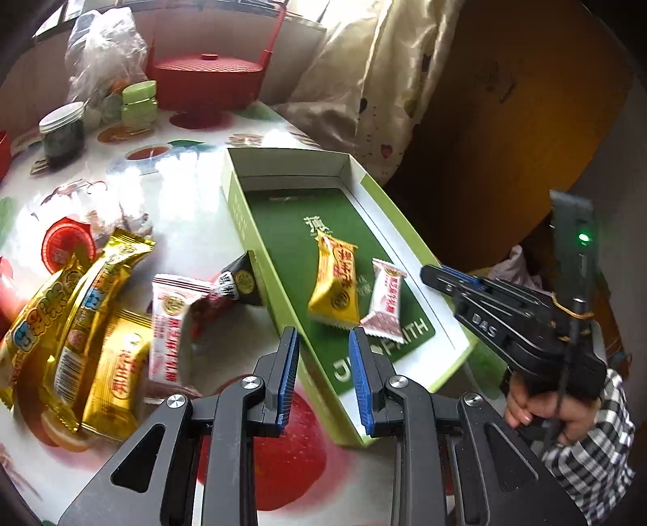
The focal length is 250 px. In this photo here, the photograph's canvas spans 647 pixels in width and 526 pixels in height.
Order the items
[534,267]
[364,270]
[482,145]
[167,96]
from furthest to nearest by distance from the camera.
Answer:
1. [534,267]
2. [482,145]
3. [167,96]
4. [364,270]

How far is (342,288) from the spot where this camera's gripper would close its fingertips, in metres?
0.050

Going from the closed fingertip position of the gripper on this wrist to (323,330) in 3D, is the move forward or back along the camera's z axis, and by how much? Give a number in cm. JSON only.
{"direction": "forward", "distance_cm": 3.8}

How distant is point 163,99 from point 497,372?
1.942 ft

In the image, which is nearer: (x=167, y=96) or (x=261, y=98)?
(x=167, y=96)

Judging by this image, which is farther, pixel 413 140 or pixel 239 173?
pixel 413 140

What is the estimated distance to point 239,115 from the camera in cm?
32.8

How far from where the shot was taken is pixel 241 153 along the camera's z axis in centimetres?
20.3

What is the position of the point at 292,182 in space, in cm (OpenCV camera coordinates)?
(-3.1, -9.4, 24.9)

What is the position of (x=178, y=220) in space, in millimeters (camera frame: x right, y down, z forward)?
(-117, -42, 176)

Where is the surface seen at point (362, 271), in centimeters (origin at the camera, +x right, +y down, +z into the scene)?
(3.6, 0.0, 21.2)

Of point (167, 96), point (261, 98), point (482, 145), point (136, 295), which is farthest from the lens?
point (482, 145)

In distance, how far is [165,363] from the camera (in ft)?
0.337

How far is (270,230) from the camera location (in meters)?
0.205

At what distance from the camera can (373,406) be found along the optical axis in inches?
2.76

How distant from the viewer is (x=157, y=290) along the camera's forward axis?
4.62 inches

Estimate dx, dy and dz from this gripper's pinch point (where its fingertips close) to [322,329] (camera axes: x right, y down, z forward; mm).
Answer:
(1, 5, 38)

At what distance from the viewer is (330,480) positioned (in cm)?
11.1

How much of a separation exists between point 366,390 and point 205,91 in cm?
42.3

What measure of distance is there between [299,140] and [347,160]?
0.109 metres

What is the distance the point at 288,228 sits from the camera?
21.2cm

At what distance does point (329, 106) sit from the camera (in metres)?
0.550

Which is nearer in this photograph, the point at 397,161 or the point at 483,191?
the point at 397,161

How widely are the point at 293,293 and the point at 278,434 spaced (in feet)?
0.385

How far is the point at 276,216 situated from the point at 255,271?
76 mm

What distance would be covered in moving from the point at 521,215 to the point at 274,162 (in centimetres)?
86.8

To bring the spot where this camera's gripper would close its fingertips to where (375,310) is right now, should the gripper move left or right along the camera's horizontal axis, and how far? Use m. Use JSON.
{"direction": "right", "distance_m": 0.040}
